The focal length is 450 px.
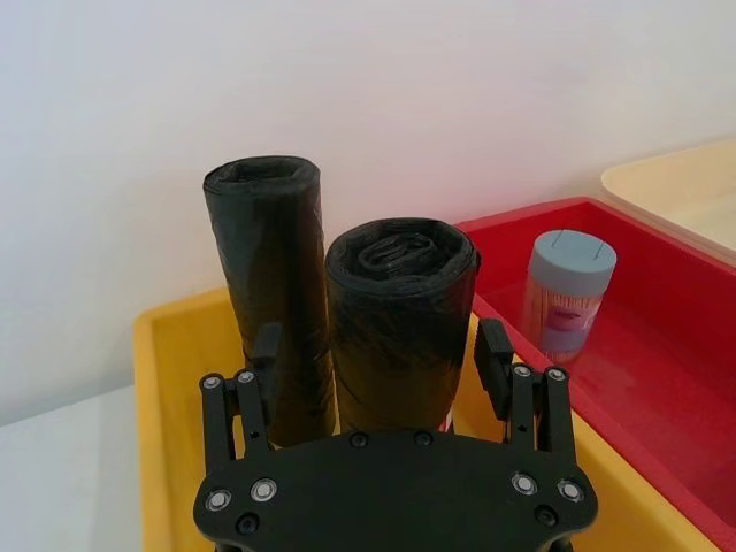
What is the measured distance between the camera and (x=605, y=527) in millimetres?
187

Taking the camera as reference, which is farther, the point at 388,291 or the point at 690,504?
the point at 690,504

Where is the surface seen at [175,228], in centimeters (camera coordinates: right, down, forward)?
(-11.9, -3.1, 28.1)

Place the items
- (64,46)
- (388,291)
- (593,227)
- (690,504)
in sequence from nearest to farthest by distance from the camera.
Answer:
(388,291), (690,504), (64,46), (593,227)

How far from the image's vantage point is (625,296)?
36.2 centimetres

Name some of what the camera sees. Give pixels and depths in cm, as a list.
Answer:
- bag (401, 304): 12.6 cm
- slim roll (262, 259): 19.3 cm

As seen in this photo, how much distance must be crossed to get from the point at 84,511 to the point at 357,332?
0.675 feet

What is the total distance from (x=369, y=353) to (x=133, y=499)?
0.190 metres

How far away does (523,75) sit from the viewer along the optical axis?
34.4 centimetres

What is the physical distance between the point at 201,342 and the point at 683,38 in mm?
483

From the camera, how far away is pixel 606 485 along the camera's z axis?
0.600 ft

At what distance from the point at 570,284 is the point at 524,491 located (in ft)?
0.668

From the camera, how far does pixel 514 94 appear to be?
0.349 m

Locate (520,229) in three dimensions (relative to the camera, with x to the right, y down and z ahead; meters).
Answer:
(0.123, -0.039, 0.362)

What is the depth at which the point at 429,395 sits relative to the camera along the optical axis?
152mm

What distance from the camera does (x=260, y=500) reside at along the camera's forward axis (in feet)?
0.339

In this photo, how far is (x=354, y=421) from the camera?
173 mm

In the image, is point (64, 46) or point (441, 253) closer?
point (441, 253)
